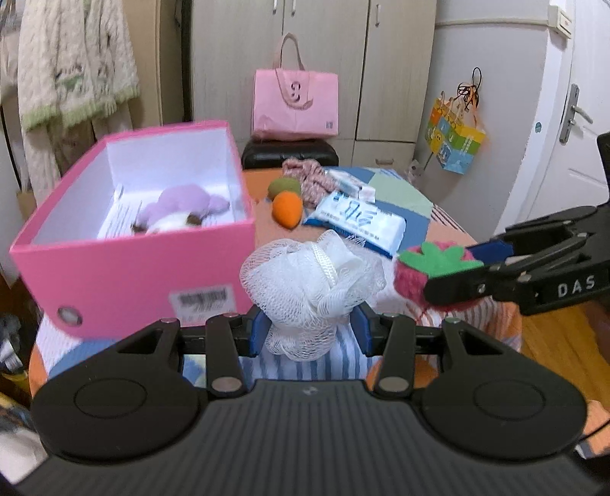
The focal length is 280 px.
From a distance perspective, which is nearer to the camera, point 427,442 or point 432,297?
point 427,442

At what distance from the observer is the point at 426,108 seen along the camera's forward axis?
47.42 inches

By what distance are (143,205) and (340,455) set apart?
440 millimetres

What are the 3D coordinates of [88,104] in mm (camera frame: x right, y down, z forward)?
(-710, -423, 640)

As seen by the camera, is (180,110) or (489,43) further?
(180,110)

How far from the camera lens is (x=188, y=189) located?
0.364 m

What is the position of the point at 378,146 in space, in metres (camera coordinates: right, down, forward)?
(0.335, -0.425, 1.288)

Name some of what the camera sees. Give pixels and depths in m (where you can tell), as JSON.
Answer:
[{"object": "green sponge", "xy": [284, 187], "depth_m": 0.400}, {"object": "purple plush toy", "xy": [183, 206]}, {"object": "pink knitted cloth", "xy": [308, 176], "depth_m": 0.456}, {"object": "pink bag", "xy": [295, 103], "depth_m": 0.971}, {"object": "orange sponge", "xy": [286, 209], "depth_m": 0.363}, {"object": "blue tissue pack", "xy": [358, 221], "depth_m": 0.367}]

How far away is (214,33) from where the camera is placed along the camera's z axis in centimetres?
82.9

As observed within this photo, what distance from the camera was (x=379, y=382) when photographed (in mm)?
60

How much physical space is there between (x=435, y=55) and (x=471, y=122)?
0.477m

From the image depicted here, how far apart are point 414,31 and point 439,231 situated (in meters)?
1.099

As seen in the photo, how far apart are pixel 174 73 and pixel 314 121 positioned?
72.6 centimetres

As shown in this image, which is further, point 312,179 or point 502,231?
point 502,231

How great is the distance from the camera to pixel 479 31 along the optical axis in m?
0.733

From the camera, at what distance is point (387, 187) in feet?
1.667

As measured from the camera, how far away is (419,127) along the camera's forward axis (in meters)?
1.267

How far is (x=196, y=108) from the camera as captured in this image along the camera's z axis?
98.9cm
